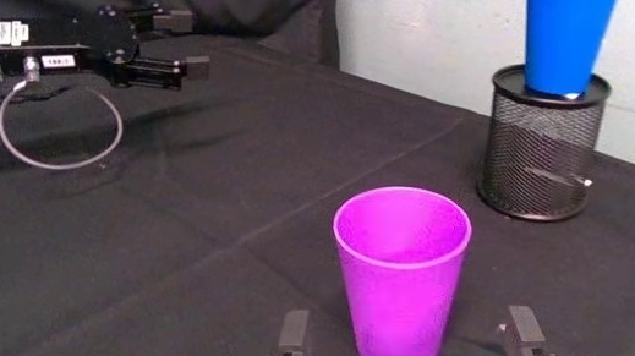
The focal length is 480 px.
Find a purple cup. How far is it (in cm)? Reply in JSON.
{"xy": [403, 272], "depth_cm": 19.6}
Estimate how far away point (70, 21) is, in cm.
38.9
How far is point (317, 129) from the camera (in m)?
0.51
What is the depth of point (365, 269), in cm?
20.3
